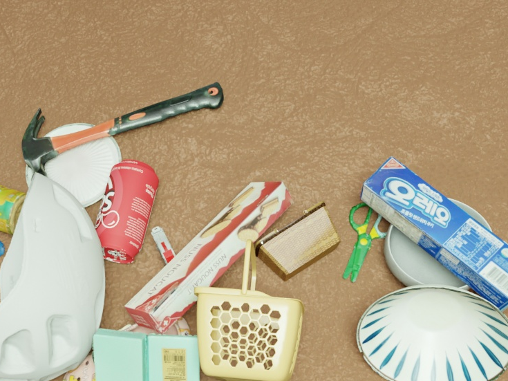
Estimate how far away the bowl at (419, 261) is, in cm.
84.9
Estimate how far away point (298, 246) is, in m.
0.856
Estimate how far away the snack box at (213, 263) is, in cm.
86.1
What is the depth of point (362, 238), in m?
0.888
